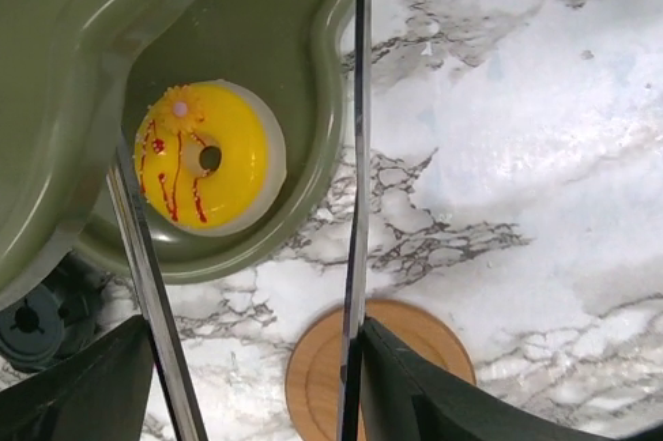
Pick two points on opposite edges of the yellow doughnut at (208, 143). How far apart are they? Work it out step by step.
Actual span ≈ 6.5 cm
Opposite edges: (210, 82), (210, 234)
Span in the image = 234 − 82 = 152 px
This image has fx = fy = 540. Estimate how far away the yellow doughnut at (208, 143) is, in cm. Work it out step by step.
Distance from the camera = focal length × actual span ÷ span in the image = 540 × 6.5 ÷ 152 = 23.1 cm
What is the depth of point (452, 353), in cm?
24.4
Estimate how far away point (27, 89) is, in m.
0.115
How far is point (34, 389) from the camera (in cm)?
9.3
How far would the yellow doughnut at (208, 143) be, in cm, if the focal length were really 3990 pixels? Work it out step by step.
Distance from the camera = focal length × actual span ÷ span in the image = 3990 × 6.5 ÷ 152 = 170.6 cm
